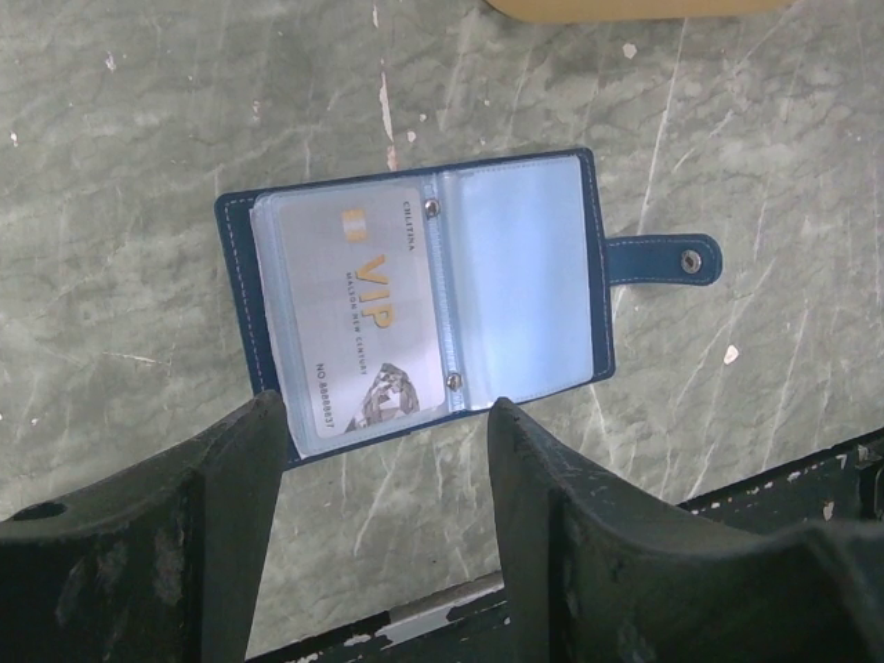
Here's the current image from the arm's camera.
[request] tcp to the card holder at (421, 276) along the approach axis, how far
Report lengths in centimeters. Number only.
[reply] 8.0
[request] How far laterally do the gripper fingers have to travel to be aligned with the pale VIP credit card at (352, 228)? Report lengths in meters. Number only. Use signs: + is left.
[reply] +0.015
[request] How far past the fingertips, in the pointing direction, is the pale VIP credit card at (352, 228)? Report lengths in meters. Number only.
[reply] 0.084
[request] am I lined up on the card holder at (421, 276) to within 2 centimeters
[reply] Nope.
